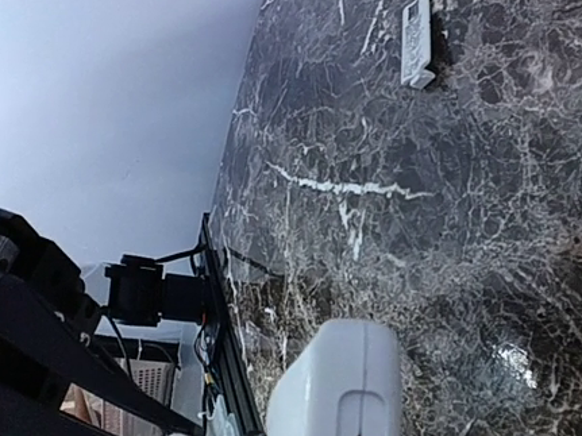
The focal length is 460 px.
depth at the point at (322, 227) = 306 millimeters
the point at (53, 154) depth (from camera) = 683 millimeters
estimated 3D distance, the point at (322, 227) to the point at (270, 269) = 106 millimeters
Euclidean the point at (421, 46)–the point at (143, 371) = 900 millimeters
the point at (303, 84) depth (from camera) = 393 millimeters
